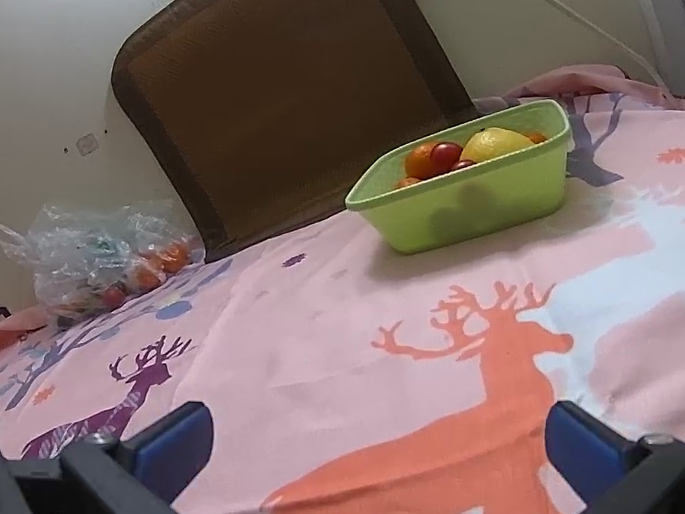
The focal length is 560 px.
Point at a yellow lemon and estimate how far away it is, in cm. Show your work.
Location: (494, 144)
Opposite edges: (462, 152), (521, 134)
Size in the image = sqrt((521 - 462)^2 + (152 - 134)^2) = 62 px
Actual size: about 4.7 cm
Distance = focal length * actual size / size in the image = 560 * 4.7 / 62 = 42.5 cm
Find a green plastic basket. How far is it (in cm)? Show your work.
Location: (464, 212)
Opposite edges: (358, 214), (573, 142)
Size in the image = sqrt((573 - 358)^2 + (214 - 142)^2) = 227 px
Actual size: about 16.2 cm
Distance = focal length * actual size / size in the image = 560 * 16.2 / 227 = 40.0 cm
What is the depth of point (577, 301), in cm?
27.9
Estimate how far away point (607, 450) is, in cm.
10.1
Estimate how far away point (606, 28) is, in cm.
61.4
